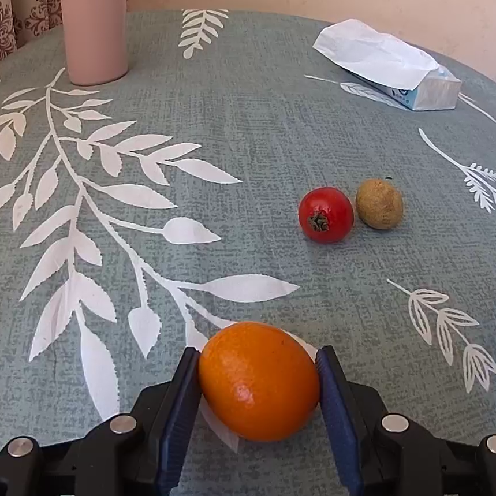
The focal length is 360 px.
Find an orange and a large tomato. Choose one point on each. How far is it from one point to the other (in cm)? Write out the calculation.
Orange: at (257, 378), depth ≈ 9.9 cm
Large tomato: at (324, 211), depth ≈ 17.0 cm
Difference in the image plane ≈ 6.7 cm
Depth difference = 17.0 − 9.9 = 7.1 cm
Distance = √(difference in the image plane² + depth difference²) = √(6.7² + 7.1²) = 9.8 cm
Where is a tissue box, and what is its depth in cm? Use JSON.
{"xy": [440, 89], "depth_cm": 31.4}
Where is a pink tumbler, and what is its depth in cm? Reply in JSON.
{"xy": [96, 47], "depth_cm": 26.5}
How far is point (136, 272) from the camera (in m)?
0.16
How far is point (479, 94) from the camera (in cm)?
42.3
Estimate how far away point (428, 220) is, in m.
0.21
